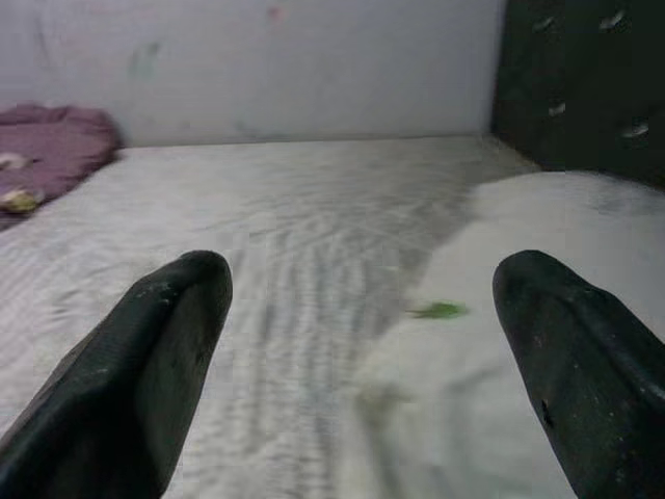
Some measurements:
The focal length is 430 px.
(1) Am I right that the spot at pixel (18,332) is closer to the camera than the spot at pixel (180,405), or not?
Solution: no
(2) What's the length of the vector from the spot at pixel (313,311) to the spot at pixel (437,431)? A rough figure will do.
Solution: roughly 30 cm
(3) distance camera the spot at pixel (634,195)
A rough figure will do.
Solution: roughly 53 cm
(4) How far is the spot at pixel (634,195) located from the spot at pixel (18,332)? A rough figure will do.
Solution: roughly 83 cm
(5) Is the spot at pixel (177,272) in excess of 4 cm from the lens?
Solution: yes
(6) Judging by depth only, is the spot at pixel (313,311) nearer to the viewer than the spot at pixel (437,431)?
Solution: no
